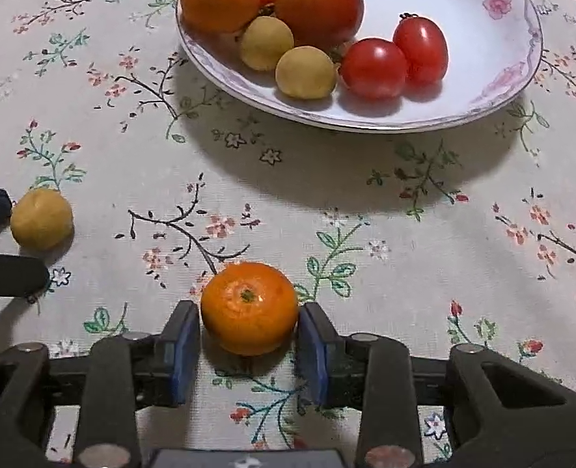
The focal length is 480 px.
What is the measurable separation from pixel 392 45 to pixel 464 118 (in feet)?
0.160

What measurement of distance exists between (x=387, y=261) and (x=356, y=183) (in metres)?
0.038

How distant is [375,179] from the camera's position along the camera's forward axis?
0.674 feet

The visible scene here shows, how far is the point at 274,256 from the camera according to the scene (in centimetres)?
19.0

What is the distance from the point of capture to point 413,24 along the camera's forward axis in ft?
0.678

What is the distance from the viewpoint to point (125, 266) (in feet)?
0.622

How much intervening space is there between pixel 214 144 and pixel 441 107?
0.106 meters

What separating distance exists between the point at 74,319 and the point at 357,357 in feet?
0.409

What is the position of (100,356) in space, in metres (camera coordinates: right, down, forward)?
(-0.036, 0.024, 0.087)

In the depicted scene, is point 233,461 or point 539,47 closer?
point 233,461

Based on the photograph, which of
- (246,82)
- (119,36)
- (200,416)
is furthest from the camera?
(119,36)

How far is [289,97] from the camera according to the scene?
0.213 metres

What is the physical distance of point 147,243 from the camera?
19.4 centimetres

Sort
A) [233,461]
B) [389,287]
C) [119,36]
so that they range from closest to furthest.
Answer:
[233,461] < [389,287] < [119,36]

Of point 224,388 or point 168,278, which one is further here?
point 168,278

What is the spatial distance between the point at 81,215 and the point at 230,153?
0.237 ft

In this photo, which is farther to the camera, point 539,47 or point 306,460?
point 539,47

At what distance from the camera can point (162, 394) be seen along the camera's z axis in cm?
9.7

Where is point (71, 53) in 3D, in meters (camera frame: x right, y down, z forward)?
(-0.128, -0.107, 0.255)

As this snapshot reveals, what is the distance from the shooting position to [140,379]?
9.5 cm

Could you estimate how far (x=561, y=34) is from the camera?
24.8 centimetres

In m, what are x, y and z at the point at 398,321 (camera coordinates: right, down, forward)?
(0.041, 0.033, 0.176)

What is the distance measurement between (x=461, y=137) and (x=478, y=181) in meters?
0.025
